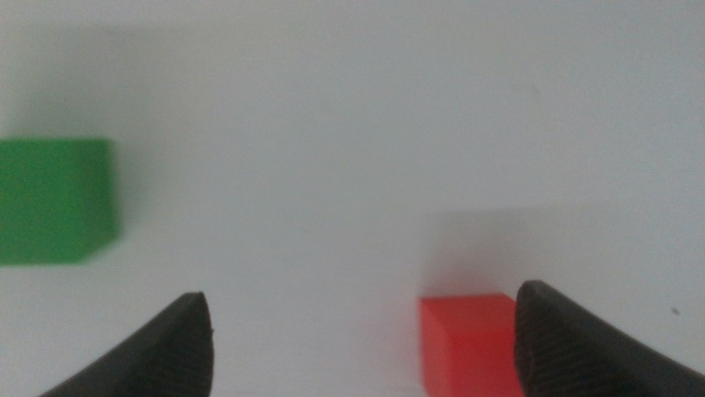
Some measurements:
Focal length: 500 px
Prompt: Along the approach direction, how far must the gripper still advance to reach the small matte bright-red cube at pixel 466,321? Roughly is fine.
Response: 99 millimetres

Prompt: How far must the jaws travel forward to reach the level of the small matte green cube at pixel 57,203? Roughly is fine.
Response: 91 millimetres

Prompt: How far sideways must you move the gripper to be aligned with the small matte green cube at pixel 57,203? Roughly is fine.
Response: Left: 124 millimetres

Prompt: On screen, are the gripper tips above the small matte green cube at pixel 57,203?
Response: No

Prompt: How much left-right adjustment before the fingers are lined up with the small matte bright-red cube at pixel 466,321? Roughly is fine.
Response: Right: 50 millimetres

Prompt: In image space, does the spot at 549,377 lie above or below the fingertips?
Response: Below

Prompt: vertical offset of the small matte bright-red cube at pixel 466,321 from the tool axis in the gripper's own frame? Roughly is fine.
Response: Down: 71 millimetres

